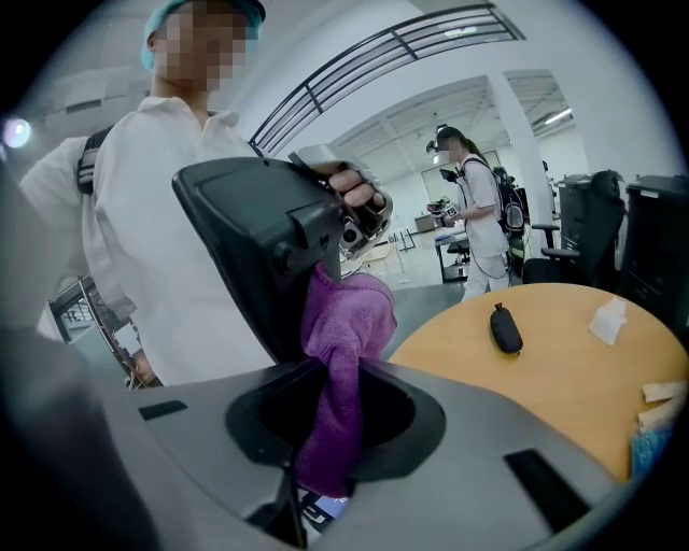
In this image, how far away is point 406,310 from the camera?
77.45 inches

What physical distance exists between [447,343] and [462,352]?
0.058m

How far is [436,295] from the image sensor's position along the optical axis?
192.2 centimetres

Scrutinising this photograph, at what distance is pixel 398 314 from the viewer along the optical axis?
1.954 meters

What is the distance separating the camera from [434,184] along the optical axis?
4681 mm

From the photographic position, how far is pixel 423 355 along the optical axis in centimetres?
44.1

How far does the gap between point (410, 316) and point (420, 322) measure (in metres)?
0.167

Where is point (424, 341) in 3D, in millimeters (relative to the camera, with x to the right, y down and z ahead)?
(283, 210, 489)

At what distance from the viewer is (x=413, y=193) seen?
4.863m

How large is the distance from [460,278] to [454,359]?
6.384 ft

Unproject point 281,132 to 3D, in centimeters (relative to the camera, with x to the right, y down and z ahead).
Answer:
(-99.5, -248.5, 211.4)

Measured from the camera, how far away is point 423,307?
1851 millimetres

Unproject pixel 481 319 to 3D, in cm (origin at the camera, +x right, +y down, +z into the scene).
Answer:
(47.6, 13.5, 43.7)

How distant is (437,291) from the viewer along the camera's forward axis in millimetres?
1983

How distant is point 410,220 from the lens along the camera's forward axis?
5126 millimetres
